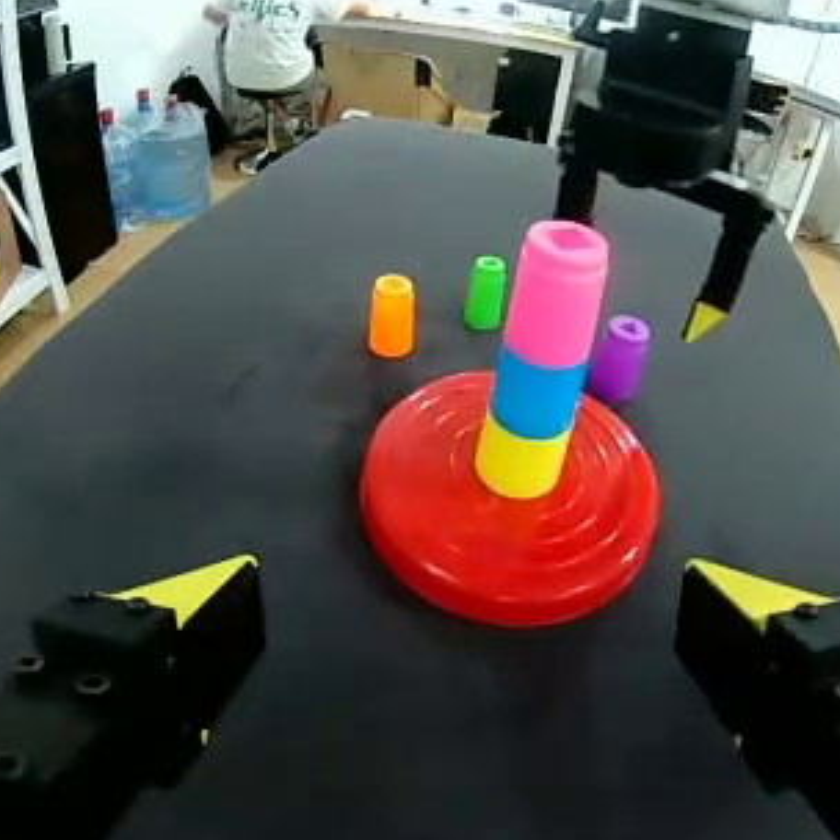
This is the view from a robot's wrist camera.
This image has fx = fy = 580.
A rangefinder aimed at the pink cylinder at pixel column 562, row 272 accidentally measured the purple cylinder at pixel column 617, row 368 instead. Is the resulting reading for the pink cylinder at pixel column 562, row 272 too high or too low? too high
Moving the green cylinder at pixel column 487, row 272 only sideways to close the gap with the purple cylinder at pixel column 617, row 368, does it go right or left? right
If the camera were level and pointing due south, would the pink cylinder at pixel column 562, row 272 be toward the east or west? west
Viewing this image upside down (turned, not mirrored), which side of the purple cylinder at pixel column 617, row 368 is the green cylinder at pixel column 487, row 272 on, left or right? right
